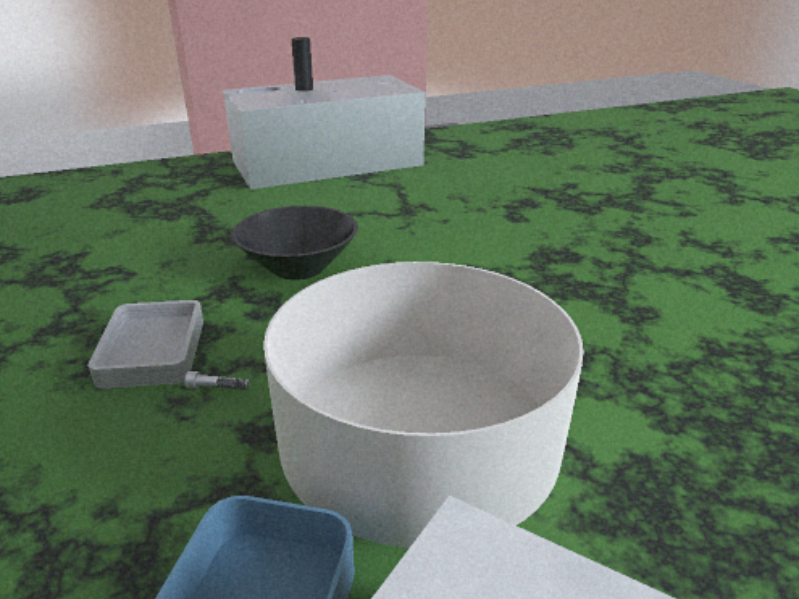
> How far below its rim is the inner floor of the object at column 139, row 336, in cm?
1cm
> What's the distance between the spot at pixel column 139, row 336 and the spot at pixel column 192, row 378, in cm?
7cm
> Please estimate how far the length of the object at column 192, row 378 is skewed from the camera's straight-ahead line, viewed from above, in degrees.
83°
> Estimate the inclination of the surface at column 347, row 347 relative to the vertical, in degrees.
1°
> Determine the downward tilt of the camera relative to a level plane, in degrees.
29°
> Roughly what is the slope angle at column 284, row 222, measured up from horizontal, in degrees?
51°
